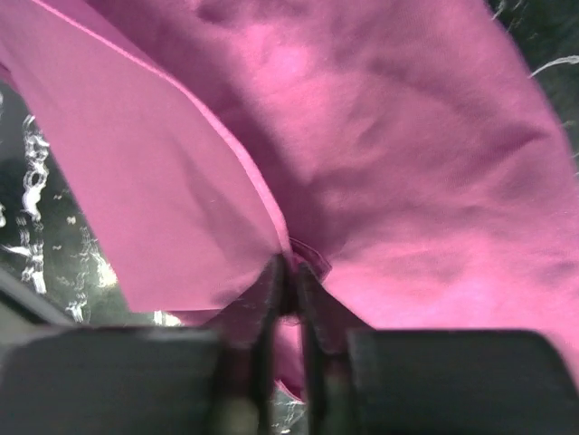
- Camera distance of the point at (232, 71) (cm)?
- ~14.2 centimetres
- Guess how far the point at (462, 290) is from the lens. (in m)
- ~0.146 metres
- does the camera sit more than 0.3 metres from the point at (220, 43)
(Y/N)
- N
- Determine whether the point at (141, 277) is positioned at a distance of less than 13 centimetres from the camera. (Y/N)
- N
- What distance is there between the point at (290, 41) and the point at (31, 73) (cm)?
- ~13.1 centimetres
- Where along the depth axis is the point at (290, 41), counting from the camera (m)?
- ~0.131 metres
